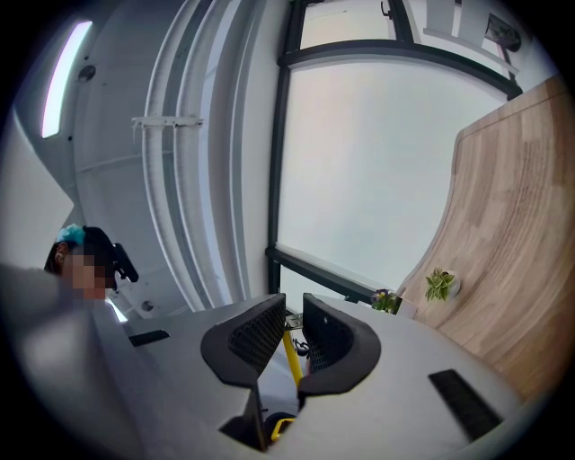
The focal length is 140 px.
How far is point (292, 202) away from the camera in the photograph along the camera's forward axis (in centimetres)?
108.6

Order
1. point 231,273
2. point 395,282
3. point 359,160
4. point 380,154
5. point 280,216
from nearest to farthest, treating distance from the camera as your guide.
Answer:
1. point 380,154
2. point 359,160
3. point 395,282
4. point 280,216
5. point 231,273

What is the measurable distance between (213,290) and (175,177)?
101.3cm

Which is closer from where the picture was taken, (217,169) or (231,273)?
(217,169)

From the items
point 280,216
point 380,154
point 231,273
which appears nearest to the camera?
point 380,154

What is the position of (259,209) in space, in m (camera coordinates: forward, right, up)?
(1.060, -0.289, 0.159)

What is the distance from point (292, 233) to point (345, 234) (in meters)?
0.460

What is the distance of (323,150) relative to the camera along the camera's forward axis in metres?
0.817

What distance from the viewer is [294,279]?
4.351 ft

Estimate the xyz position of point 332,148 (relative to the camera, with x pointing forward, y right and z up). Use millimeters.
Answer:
(783, 241, 521)

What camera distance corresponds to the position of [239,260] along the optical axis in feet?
3.931

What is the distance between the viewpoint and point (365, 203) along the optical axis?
79.7 cm

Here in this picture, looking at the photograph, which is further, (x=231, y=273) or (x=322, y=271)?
(x=231, y=273)

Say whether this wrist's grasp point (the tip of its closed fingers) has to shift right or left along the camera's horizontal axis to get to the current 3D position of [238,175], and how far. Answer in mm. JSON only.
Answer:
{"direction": "left", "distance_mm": 371}

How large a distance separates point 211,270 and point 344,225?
114.1cm

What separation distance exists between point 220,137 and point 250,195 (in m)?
0.485

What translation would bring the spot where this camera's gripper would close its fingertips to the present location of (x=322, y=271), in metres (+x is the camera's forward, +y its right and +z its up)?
(0.969, 0.226, -0.293)

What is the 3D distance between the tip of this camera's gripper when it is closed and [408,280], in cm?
63.1

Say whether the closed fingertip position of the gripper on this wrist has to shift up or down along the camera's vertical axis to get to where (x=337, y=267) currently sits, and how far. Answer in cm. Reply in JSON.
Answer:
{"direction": "down", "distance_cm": 25.3}

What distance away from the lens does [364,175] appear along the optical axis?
743 mm

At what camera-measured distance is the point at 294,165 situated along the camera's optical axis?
38.18 inches

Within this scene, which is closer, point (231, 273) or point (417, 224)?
point (417, 224)

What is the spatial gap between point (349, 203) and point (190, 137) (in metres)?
1.089

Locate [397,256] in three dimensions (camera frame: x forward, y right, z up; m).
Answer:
(0.776, 0.682, -0.180)

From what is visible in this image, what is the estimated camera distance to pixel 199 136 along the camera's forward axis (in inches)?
25.42

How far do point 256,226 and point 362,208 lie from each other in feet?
2.662

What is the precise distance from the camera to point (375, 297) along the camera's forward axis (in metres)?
0.393
